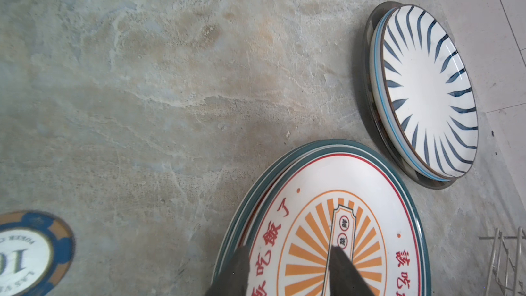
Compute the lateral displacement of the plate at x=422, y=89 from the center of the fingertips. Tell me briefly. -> I'd say 160 millimetres to the right.
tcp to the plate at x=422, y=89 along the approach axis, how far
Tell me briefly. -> 191 millimetres from the fingertips.
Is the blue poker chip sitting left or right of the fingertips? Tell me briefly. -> It's left for the blue poker chip.
